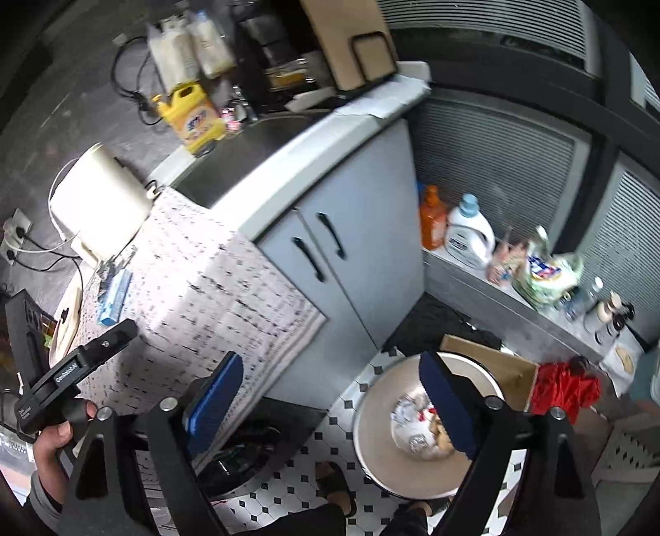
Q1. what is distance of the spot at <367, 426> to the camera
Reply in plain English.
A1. Approximately 0.365 meters.

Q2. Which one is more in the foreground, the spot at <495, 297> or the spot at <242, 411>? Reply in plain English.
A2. The spot at <242, 411>.

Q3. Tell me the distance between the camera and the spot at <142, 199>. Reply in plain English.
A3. The depth is 0.473 meters.

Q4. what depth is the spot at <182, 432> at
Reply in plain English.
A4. That's 0.062 meters.

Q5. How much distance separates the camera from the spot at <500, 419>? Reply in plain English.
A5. Close to 0.060 meters.

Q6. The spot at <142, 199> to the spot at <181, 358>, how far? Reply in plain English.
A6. roughly 0.422 meters

